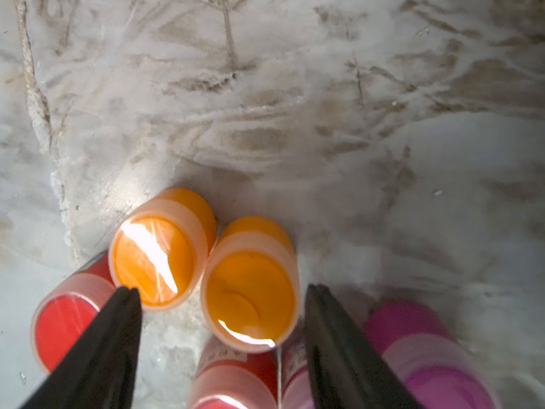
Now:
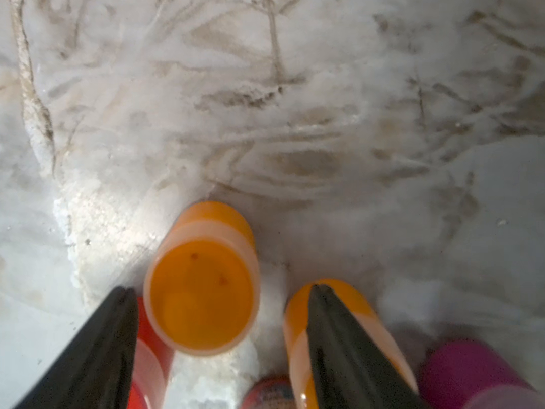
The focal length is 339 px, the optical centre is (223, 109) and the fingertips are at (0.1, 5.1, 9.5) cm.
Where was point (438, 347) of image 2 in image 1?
[380, 308]
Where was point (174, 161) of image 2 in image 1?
[146, 139]
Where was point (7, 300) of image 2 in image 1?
[15, 255]
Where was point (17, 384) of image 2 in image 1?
[22, 326]
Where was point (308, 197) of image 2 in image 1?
[259, 169]
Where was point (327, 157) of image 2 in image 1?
[275, 134]
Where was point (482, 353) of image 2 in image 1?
[423, 316]
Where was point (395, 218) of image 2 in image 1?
[337, 188]
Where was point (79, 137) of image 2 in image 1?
[70, 119]
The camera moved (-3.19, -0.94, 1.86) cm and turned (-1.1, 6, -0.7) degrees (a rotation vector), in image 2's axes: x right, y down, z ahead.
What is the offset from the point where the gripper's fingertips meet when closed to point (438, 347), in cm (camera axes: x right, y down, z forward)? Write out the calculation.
Match in image 1: (380, 308)
Lens distortion: small
Corrected for the turn = (380, 308) rotated by (1.1, -6, 0.7) degrees = (335, 293)
Shift in x = 335 - 438 = -103 px
Pixels from centre = 335 - 223 = 112 px
Depth = (focal length * move right - pixels from centre * move ahead) / shift = (339 * (-3.19) - 112 * 1.86) / (-103) = (-1081.41 - 208.32) / (-103) = -1289.73 / (-103) = 12.5 cm
Right of the camera: about 8.0 cm
Down from the camera: about 8.2 cm
From the fingertips = (right, down, depth) - fingertips = (8.0, 8.2, 12.5) - (0.1, 5.1, 9.5) = (7.9, 3.1, 3.0) cm
Would the fingertips close on that exact spot? no
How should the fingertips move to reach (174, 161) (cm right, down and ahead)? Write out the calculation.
Match in image 1: (146, 139)
Lens distortion: small
Corrected for the turn = (146, 139) rotated by (1.1, -6, 0.7) degrees = (107, 132)
Shift in x = 107 - 174 = -67 px
Pixels from centre = 107 - 223 = -116 px
Depth = (focal length * move right - pixels from centre * move ahead) / shift = (339 * (-3.19) - (-116) * 1.86) / (-67) = (-1081.41 - (-215.76)) / (-67) = -865.65 / (-67) = 12.9 cm
Right of the camera: about -1.9 cm
Down from the camera: about 1.8 cm
From the fingertips = (right, down, depth) - fingertips = (-1.9, 1.8, 12.9) - (0.1, 5.1, 9.5) = (-2.0, -3.3, 3.4) cm
Would the fingertips close on that exact spot? no
